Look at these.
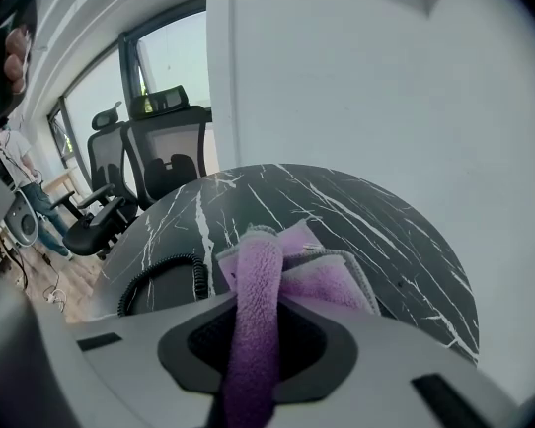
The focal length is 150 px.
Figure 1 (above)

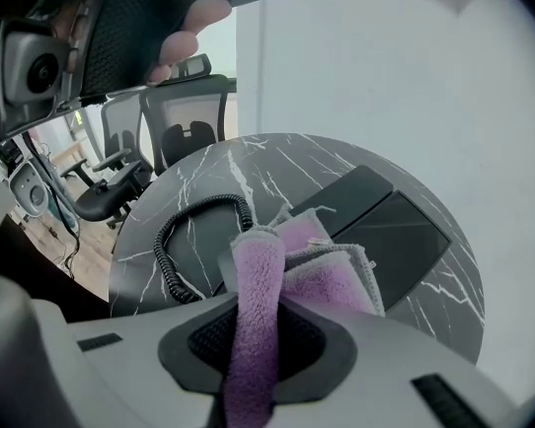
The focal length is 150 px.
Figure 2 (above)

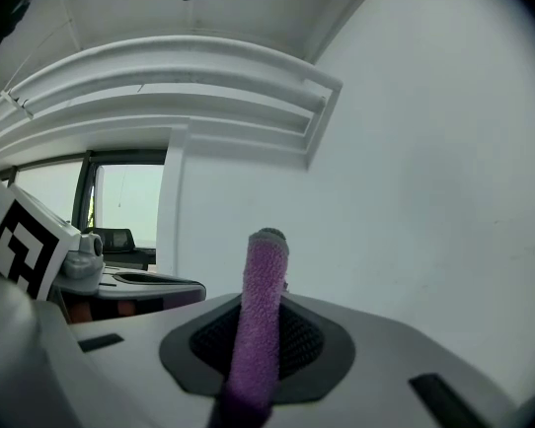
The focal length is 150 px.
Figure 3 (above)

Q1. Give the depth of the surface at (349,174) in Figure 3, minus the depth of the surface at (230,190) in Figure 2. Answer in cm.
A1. 51.0cm.

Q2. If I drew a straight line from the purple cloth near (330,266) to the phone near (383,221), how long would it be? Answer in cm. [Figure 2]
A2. 6.5cm.

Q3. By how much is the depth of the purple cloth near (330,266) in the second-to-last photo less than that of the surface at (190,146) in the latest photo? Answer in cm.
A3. 79.5cm.

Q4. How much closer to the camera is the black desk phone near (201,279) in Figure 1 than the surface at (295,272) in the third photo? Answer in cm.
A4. 83.3cm.

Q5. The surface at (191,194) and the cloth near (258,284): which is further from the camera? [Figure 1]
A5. The surface at (191,194).

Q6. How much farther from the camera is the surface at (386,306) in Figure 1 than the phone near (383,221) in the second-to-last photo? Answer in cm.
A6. 4.8cm.

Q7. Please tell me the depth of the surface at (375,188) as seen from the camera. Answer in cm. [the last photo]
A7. 61.9cm.

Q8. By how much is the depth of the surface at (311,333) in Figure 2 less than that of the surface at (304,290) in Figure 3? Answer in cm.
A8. 93.0cm.

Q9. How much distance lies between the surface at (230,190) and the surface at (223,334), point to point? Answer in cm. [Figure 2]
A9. 23.7cm.

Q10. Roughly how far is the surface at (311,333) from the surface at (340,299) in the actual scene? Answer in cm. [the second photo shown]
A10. 4.9cm.

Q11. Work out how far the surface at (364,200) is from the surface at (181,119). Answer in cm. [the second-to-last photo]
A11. 97.2cm.

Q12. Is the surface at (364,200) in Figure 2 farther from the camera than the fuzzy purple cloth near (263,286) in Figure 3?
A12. Yes.

